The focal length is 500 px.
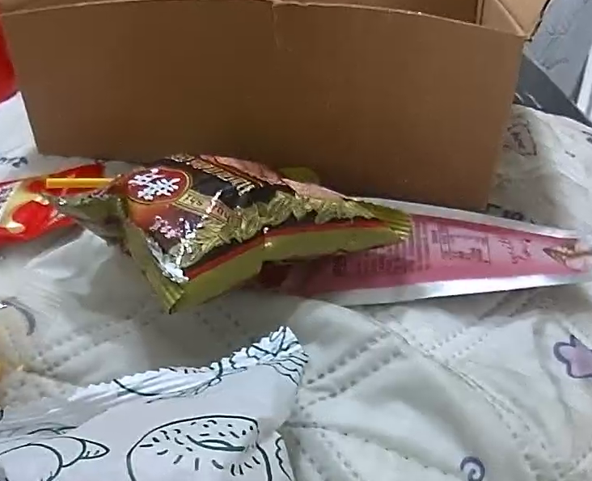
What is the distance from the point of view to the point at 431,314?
0.17 metres

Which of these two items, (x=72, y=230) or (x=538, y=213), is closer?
(x=72, y=230)

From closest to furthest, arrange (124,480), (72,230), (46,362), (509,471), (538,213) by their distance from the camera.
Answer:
(124,480)
(509,471)
(46,362)
(72,230)
(538,213)

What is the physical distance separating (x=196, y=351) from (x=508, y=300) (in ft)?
0.38

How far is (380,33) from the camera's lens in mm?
165

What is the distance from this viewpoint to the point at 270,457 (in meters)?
0.09

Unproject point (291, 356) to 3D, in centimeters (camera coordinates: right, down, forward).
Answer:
(-0.1, 2.8, 11.9)

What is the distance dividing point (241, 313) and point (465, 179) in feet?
0.35

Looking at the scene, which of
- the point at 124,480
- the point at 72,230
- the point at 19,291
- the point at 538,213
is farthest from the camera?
the point at 538,213

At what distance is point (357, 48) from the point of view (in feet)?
0.56

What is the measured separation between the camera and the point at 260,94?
195mm

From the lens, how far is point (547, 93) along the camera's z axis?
40.2 cm

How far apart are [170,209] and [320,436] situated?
7.4cm

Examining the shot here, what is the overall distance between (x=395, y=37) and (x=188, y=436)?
147 mm

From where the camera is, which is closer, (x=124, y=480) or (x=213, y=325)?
(x=124, y=480)

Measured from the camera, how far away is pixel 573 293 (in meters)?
0.18

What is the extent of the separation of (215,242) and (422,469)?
81 mm

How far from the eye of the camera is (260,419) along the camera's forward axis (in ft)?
0.32

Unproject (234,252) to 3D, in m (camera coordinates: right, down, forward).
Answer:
(-0.016, 0.003, 0.130)

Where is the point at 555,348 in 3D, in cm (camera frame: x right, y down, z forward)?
(9.4, 3.1, 15.9)

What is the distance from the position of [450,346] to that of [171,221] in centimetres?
9.7

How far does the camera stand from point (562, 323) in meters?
0.17
